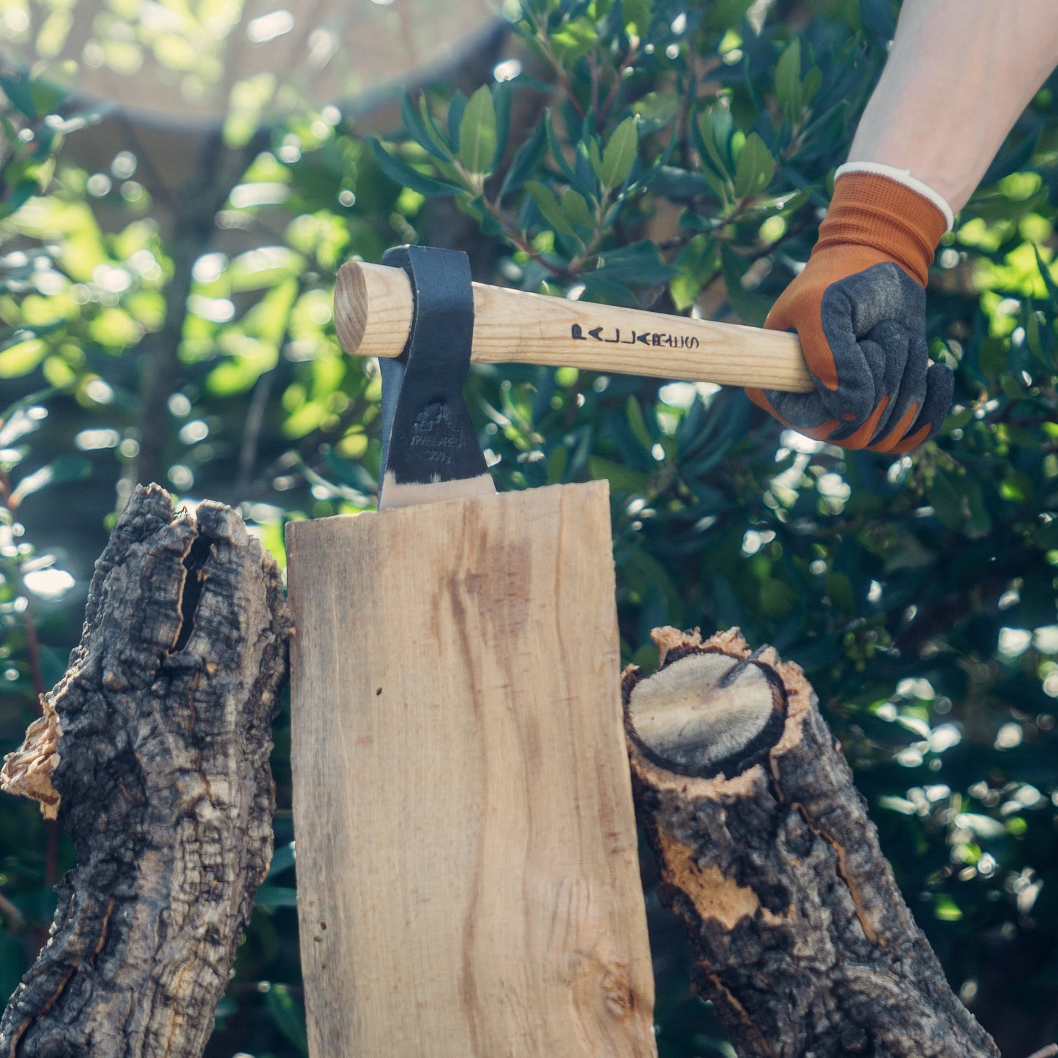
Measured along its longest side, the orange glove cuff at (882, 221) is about 7 cm.
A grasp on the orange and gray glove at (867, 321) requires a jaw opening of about 10 cm.
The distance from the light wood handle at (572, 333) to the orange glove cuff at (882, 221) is 23 cm.
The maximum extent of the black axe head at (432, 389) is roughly 15 cm.
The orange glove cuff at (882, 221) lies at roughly 96 cm from the camera.
